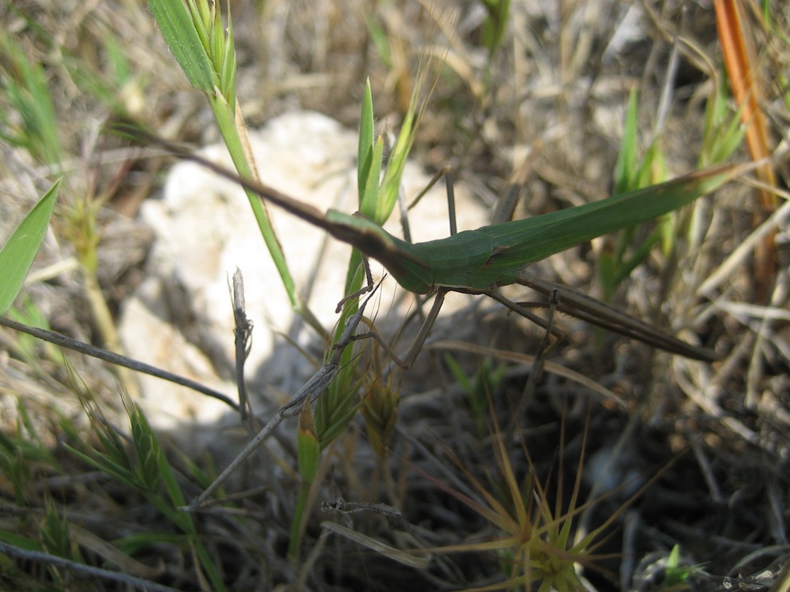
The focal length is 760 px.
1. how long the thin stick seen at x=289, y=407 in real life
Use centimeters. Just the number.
3.9
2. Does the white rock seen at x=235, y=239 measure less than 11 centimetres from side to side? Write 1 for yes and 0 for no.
1
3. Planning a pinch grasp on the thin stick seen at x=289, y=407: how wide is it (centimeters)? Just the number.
0.2
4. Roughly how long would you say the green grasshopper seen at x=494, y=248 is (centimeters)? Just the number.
10.6
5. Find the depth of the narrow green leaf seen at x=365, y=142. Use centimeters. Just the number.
11.6
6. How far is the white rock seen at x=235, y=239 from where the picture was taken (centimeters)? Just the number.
17.2
